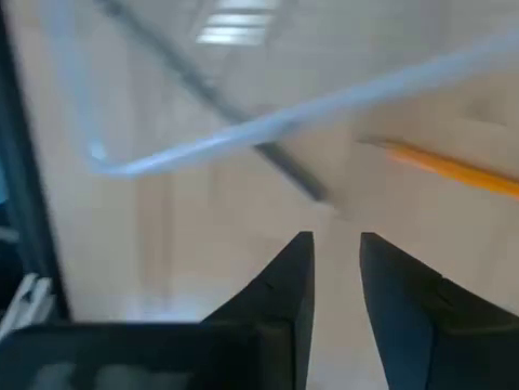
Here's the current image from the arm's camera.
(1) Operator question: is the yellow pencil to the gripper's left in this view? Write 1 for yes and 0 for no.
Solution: 0
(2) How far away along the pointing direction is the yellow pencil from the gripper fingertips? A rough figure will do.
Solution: About 6 cm along the axis.
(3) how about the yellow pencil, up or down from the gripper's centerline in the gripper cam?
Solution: Direction: up.
